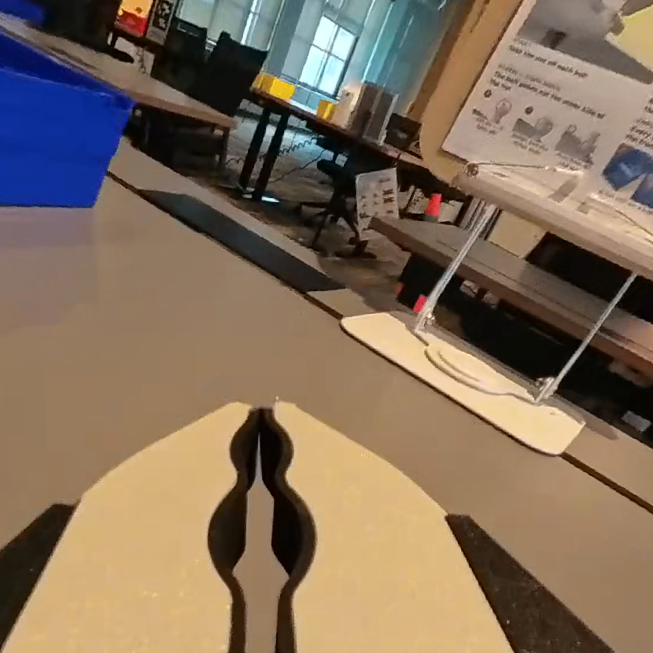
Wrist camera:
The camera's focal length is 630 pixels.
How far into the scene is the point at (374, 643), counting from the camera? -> 7 cm.
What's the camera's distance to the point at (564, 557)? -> 38 cm.
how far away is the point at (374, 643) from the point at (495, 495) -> 37 cm.
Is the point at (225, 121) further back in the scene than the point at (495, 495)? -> Yes.
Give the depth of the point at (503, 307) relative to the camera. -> 234 cm.
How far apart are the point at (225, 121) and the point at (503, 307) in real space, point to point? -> 147 cm.
